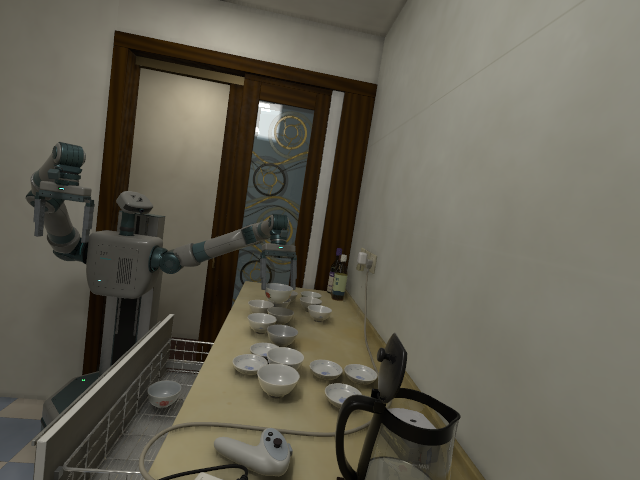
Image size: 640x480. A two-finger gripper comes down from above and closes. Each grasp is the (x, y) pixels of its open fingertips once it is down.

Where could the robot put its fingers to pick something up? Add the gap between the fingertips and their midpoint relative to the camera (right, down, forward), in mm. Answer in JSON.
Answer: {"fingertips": [[261, 396], [296, 393]], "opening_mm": 90, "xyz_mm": [-101, 388, 833]}

